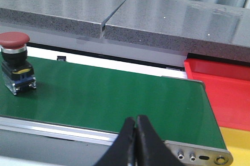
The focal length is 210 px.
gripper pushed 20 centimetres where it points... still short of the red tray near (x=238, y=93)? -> yes
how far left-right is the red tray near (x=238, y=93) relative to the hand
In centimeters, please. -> right: 23.3 centimetres
